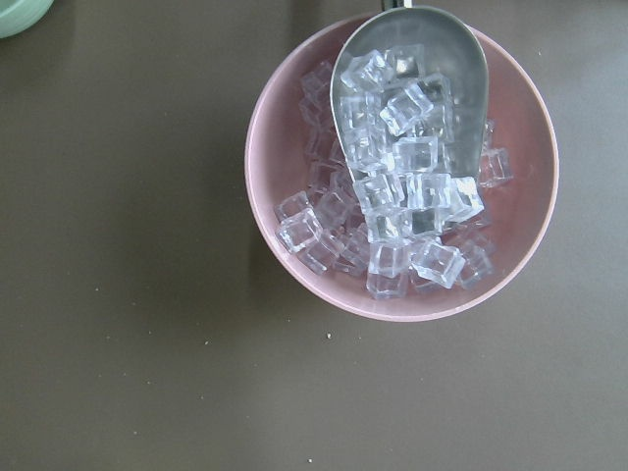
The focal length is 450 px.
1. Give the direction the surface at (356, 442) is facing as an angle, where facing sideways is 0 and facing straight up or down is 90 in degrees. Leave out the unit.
90
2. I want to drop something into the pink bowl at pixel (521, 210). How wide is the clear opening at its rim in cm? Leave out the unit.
19
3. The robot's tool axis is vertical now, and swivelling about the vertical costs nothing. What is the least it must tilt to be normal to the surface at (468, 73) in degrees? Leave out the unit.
48
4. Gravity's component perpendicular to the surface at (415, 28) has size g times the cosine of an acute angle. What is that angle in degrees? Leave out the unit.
39
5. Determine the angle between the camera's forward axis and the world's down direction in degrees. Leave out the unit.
5
